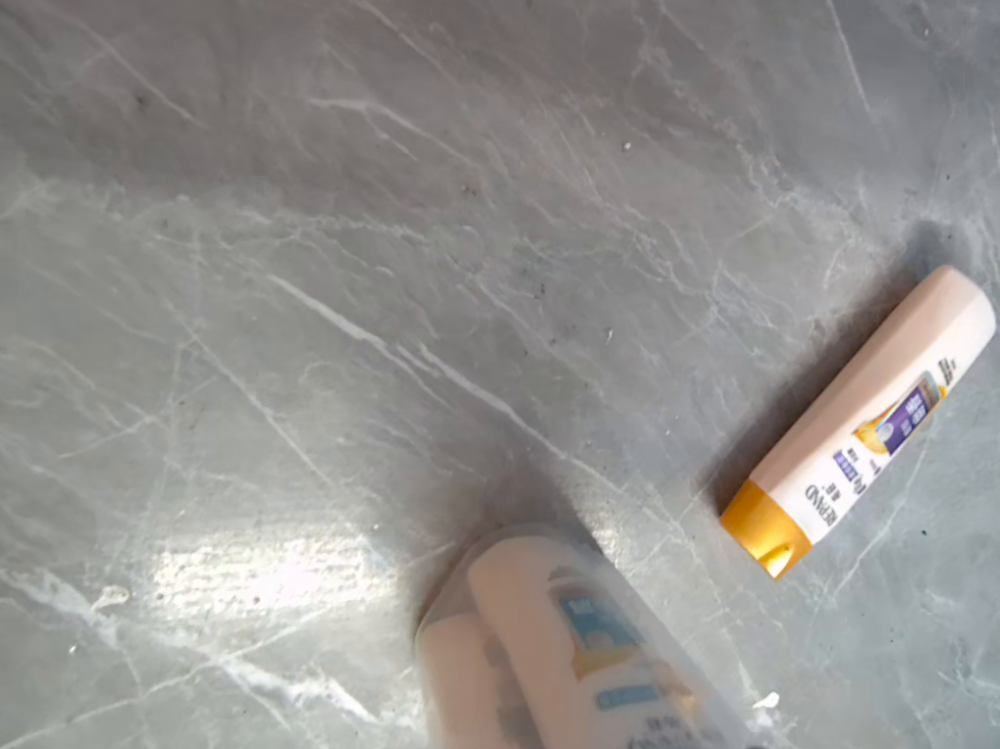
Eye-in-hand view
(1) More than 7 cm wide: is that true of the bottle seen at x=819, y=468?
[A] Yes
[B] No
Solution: B
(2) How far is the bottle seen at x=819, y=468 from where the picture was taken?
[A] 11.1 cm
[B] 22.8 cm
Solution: B
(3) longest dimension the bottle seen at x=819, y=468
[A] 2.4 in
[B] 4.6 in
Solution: B
